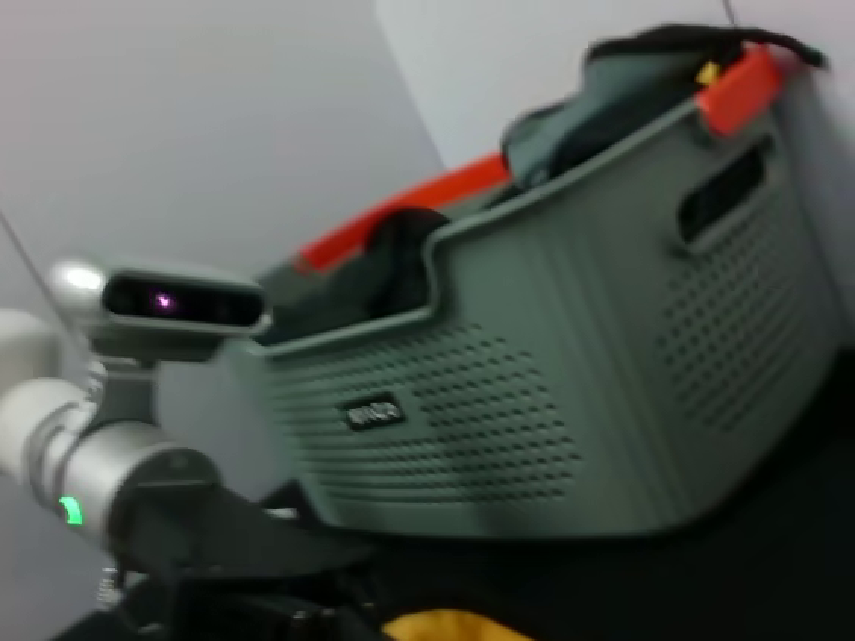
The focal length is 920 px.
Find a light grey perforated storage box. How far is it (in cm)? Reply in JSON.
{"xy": [601, 367], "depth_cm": 44.3}
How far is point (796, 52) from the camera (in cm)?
52.9
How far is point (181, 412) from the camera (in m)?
0.820
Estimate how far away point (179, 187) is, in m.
0.812
